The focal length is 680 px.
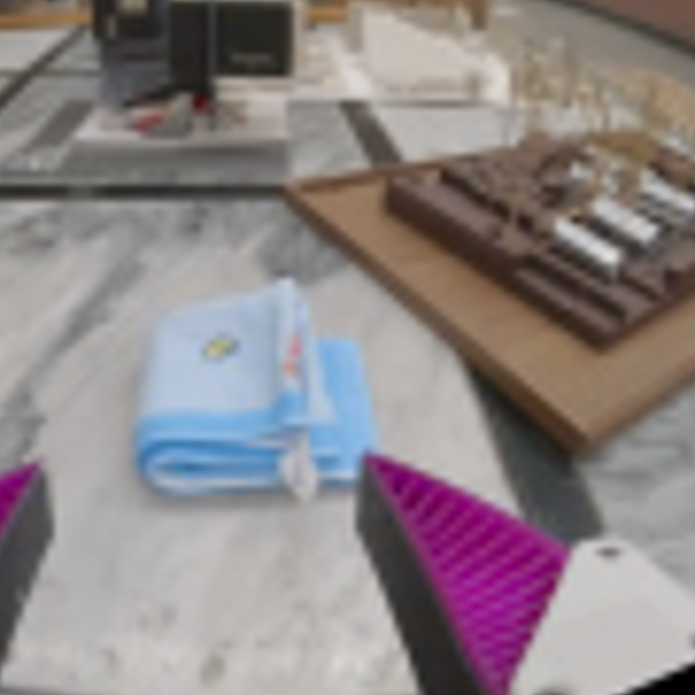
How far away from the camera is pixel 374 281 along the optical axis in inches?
23.14

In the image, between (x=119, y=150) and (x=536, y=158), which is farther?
(x=119, y=150)

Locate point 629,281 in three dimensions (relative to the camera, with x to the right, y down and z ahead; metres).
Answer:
(0.248, -0.044, 0.551)

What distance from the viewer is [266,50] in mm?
769

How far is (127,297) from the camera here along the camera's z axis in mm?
533

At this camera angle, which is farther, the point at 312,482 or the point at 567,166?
the point at 567,166

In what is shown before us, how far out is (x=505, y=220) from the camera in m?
0.630

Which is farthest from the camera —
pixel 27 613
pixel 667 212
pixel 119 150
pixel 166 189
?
pixel 119 150

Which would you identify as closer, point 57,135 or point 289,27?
point 289,27

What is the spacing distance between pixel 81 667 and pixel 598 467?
0.321 meters

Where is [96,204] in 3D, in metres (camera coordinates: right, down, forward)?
(-0.263, -0.148, 0.666)

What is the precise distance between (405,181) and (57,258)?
350mm

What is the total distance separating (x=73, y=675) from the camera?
270 mm

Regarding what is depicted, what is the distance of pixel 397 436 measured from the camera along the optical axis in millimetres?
434

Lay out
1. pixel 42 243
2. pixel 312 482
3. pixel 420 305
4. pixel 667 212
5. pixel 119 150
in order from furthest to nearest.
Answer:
pixel 119 150 > pixel 667 212 > pixel 42 243 > pixel 420 305 > pixel 312 482

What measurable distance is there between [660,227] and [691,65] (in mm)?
4962

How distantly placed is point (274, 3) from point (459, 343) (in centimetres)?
49.6

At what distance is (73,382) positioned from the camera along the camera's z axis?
1.445 feet

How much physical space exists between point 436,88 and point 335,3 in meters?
1.806

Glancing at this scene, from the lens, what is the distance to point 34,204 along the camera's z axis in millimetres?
655

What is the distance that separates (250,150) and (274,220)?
0.194m

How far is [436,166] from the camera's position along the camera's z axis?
0.788m

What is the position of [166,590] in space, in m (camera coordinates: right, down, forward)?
(-0.084, 0.127, 0.320)
